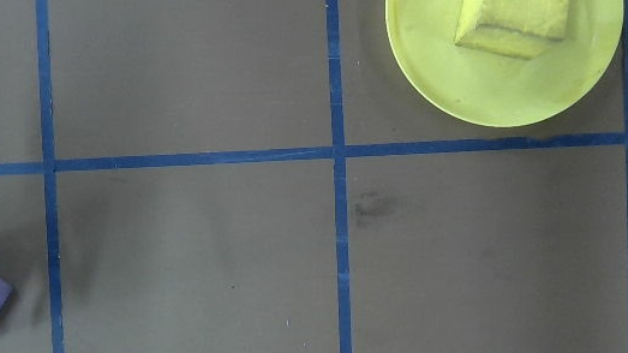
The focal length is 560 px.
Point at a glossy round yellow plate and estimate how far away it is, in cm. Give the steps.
Location: (482, 87)
Endpoints: (387, 25), (621, 25)
Apparent span = 621 - 387 = 234 px
Real span ≈ 18.1 cm
Depth = focal length * real span / apparent span = 560 * 18.1 / 234 = 43.3 cm
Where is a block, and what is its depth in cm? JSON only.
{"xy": [514, 15], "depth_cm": 38.7}
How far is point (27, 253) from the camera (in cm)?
46.9
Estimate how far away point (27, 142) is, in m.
0.464
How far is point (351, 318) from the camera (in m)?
0.461
